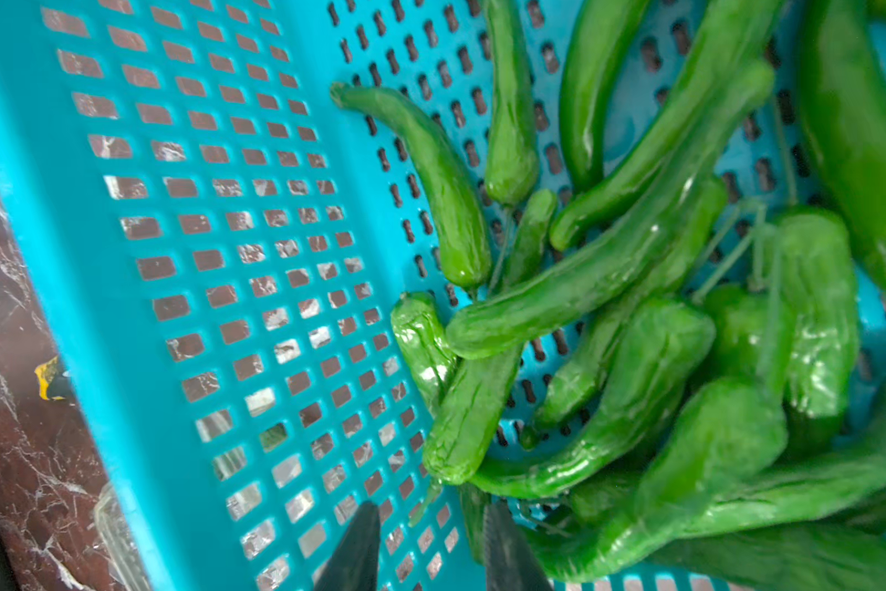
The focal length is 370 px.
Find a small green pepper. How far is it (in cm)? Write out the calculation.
Pixel: (447, 181)
Edge pixels: (370, 87), (489, 274)
Size in the image = √((489 - 370)² + (274 - 87)²) = 222 px
True size ≈ 8.4 cm
Depth = focal length × true size / size in the image = 370 × 8.4 / 222 = 14.0 cm
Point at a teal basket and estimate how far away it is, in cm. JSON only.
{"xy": [222, 223], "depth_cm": 11.8}
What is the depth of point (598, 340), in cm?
11.5
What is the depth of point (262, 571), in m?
0.104
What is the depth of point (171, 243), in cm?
10.6
